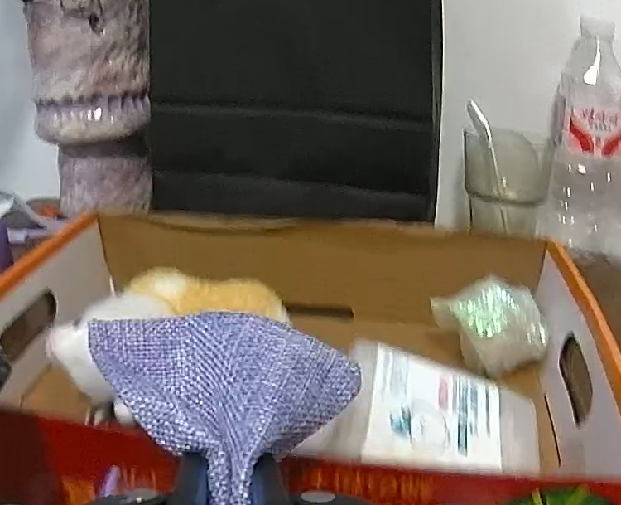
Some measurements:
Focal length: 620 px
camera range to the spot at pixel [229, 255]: 0.431m.
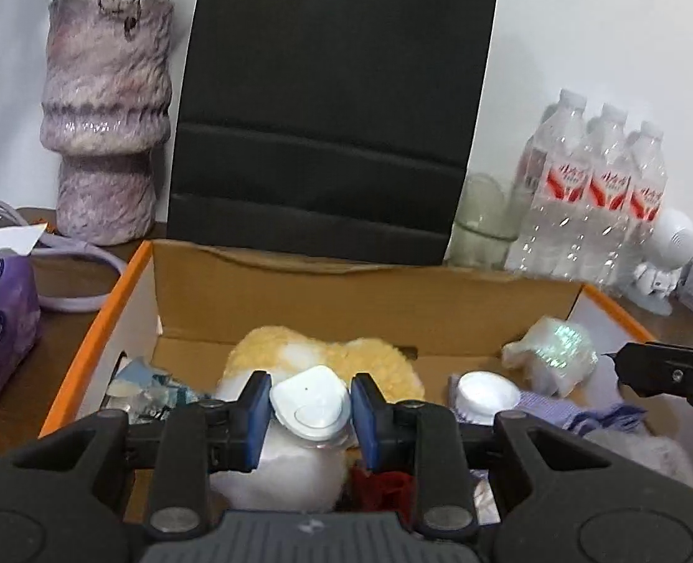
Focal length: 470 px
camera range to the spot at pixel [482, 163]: 0.510m.
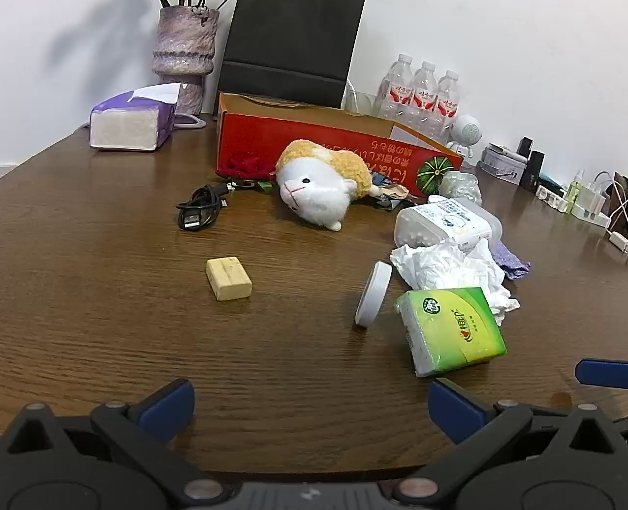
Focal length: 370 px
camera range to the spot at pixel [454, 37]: 0.757m.
